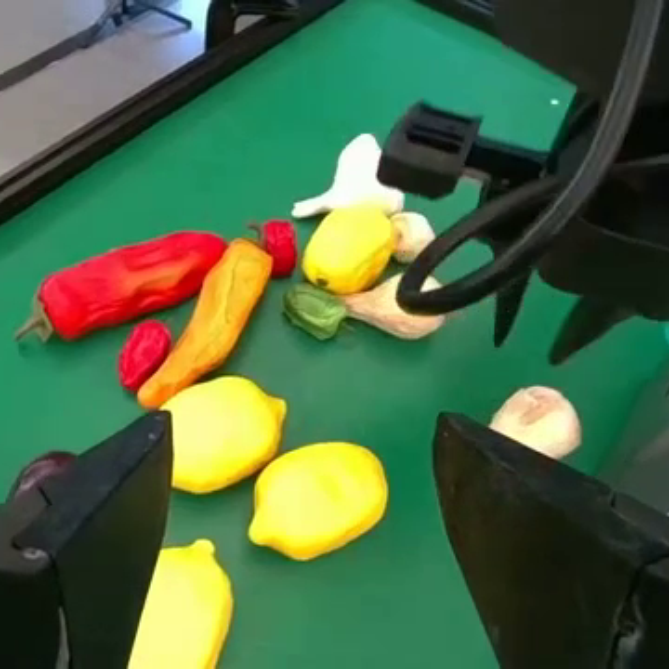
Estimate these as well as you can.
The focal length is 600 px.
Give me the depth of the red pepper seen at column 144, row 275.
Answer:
34.1 centimeters
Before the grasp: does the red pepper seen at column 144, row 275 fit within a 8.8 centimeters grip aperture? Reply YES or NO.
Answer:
YES
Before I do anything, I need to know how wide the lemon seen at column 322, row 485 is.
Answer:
4.6 centimeters
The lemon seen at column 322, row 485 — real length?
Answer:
6.5 centimeters
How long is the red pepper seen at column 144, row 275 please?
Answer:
11.5 centimeters
